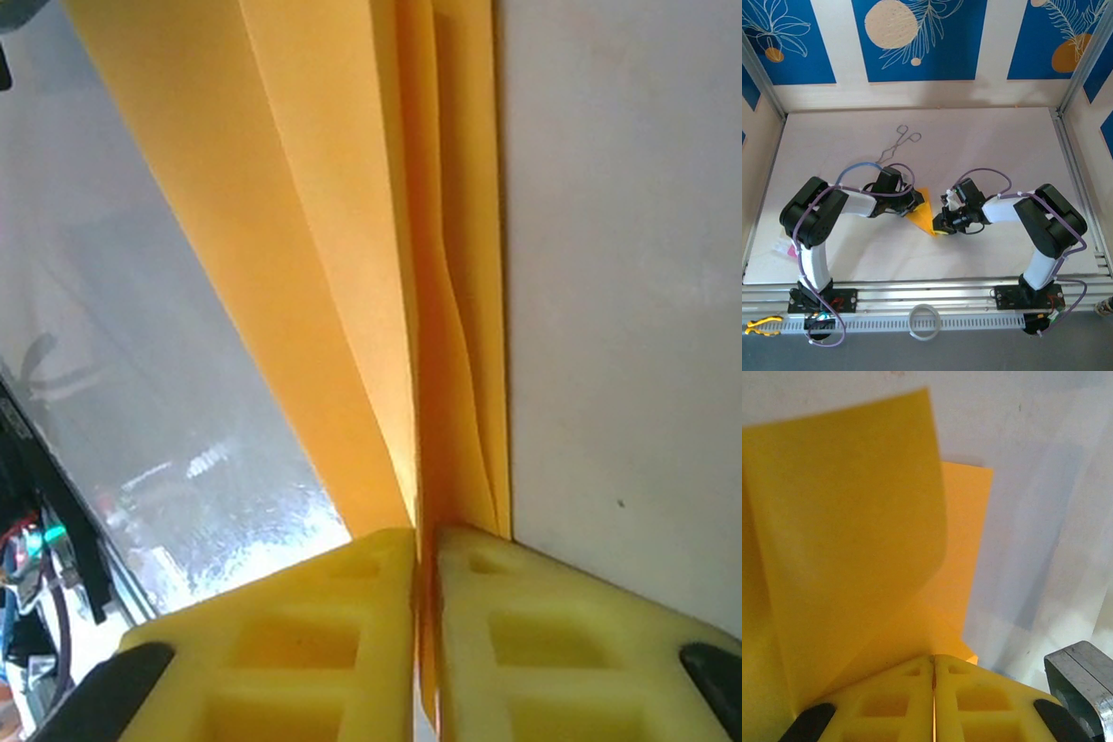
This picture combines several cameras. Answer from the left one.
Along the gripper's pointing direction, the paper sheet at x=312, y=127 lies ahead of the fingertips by 0.8 in.
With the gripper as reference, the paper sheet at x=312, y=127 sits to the left.
